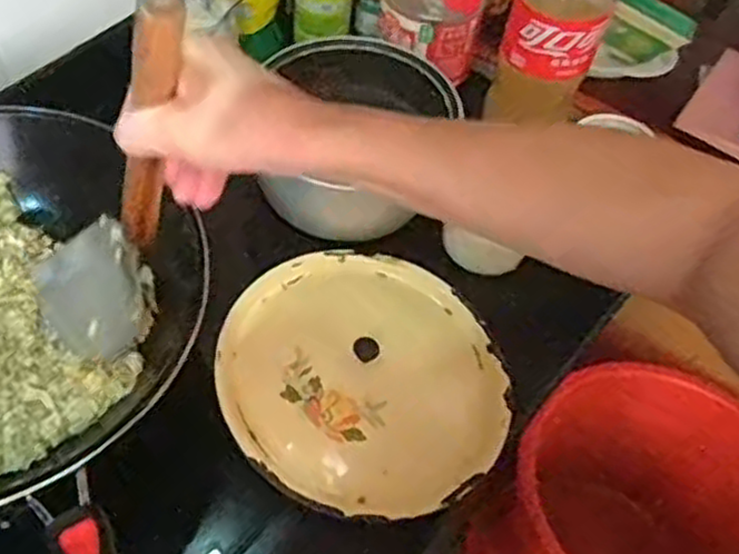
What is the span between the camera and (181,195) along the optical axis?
0.454m

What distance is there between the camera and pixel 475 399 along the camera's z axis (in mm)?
718

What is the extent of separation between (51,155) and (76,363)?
19.7cm

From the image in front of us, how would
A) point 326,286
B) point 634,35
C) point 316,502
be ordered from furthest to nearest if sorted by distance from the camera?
point 634,35 → point 326,286 → point 316,502

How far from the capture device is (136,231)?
0.503 meters

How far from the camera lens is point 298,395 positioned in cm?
66.0

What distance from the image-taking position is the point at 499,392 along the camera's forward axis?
2.335ft

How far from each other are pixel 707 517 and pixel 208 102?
25.96 inches

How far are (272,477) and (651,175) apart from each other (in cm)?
38.1

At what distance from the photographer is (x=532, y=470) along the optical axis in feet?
2.944

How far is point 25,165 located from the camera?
0.636m

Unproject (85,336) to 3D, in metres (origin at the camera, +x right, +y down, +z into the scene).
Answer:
(-0.223, 0.046, 0.581)

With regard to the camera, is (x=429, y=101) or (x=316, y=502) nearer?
(x=316, y=502)

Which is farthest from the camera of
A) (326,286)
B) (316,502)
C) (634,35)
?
(634,35)

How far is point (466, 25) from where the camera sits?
0.826m

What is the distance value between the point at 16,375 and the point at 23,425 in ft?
0.164

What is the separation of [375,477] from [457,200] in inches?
12.06

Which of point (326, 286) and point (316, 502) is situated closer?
point (316, 502)

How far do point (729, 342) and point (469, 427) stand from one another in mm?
321

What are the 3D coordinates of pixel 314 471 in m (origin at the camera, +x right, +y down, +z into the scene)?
(-0.051, 0.156, 0.662)

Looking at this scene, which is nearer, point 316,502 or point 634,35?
point 316,502

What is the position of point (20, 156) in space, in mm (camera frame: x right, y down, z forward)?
(-309, -106, 633)

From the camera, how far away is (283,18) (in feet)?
2.879
